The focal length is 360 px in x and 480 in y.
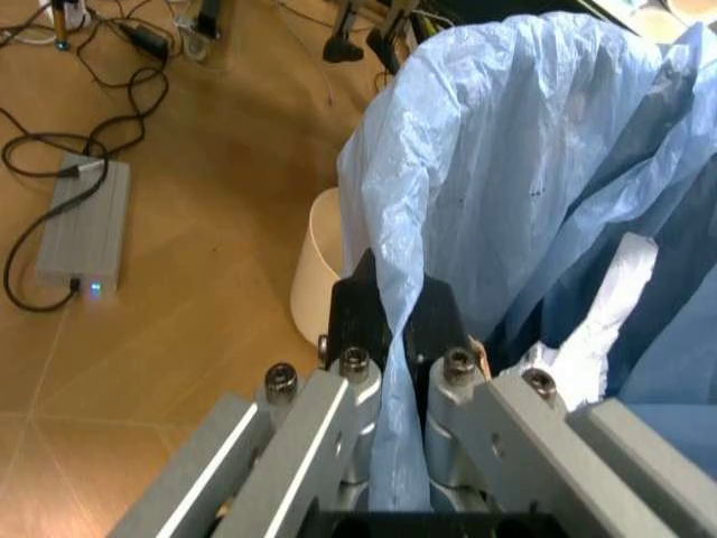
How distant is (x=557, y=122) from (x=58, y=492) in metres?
0.815

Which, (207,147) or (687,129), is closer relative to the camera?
(687,129)

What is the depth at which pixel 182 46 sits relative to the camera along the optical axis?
1.214m

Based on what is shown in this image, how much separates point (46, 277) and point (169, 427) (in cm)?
33.7

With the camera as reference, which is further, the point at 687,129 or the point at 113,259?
the point at 113,259

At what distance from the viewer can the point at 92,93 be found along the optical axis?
0.981m

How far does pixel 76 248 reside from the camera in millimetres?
747

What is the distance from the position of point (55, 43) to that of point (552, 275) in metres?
1.346

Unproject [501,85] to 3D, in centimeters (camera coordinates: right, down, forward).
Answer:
(5.2, -5.0, 13.0)

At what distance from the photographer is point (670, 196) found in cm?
15.0

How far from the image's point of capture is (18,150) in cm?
82.8

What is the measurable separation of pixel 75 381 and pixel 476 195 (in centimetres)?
81.2

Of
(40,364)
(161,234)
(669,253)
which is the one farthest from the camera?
(161,234)

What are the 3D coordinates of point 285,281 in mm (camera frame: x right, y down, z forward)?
(-197, 21, 980)

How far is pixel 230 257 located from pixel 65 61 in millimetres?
632

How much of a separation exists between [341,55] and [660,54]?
1.211 meters

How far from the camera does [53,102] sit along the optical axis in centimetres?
91.9

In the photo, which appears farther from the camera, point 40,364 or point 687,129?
point 40,364

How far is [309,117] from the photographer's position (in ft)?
4.400

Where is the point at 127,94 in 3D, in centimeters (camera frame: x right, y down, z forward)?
(-66.6, -38.3, 103.0)

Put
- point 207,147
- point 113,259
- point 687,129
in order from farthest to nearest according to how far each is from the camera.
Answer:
point 207,147
point 113,259
point 687,129

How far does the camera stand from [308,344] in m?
0.924

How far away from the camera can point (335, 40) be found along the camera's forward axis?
1.220 m
